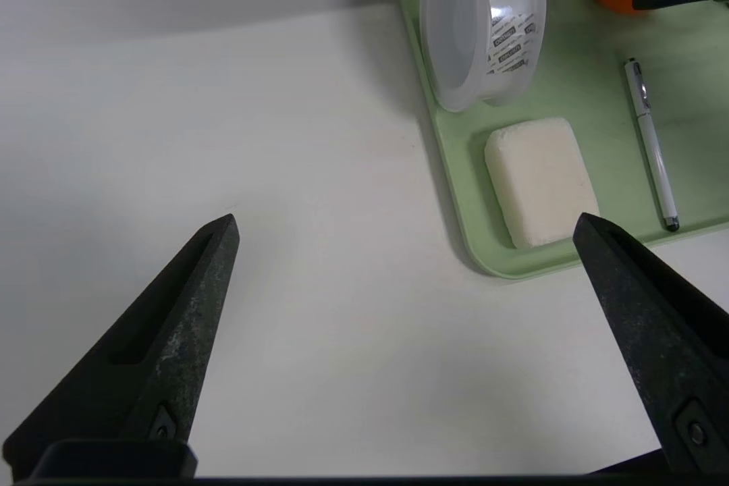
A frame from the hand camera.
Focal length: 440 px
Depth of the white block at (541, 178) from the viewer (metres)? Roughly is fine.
The depth is 0.29 metres.
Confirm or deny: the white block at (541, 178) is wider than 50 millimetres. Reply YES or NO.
YES
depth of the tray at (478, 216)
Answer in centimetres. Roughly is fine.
31 centimetres or so.
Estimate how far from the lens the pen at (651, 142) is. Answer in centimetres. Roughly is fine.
The pen at (651, 142) sits about 33 centimetres away.
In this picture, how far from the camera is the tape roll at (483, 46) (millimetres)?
Approximately 238 millimetres.
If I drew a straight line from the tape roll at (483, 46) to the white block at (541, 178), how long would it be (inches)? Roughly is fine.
Just about 4 inches.
